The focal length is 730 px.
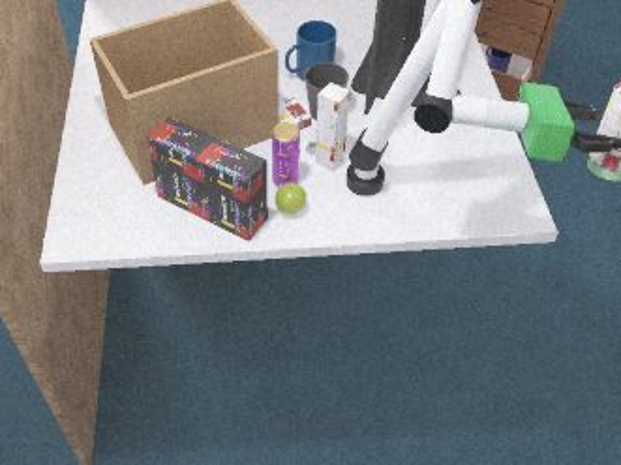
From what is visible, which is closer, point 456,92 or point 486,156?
point 456,92

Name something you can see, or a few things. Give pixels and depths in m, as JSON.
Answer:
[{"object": "mug", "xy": [312, 51], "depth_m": 1.550}, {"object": "box", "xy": [331, 126], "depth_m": 1.362}]

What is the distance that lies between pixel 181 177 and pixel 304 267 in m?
1.192

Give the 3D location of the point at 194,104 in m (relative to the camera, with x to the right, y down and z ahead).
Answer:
(-0.215, -0.237, 1.327)

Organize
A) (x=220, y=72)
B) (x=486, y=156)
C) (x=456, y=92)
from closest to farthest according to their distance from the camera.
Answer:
(x=456, y=92) < (x=220, y=72) < (x=486, y=156)

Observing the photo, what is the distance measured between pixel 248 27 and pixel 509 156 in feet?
1.917

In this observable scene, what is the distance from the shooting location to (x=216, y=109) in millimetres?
1367

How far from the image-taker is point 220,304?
2346mm

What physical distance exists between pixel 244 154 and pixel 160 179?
0.635 ft

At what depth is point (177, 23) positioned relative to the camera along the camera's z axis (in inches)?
55.59

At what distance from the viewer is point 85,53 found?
5.472 ft

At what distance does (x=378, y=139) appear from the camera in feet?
4.272

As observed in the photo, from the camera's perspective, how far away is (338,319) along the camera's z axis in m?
2.327

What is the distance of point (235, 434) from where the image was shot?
207.5cm

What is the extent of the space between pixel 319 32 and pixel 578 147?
730mm

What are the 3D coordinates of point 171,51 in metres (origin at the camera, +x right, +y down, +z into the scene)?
(-0.282, -0.368, 1.453)

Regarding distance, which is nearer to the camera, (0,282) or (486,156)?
(0,282)

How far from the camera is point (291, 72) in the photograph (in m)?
1.598
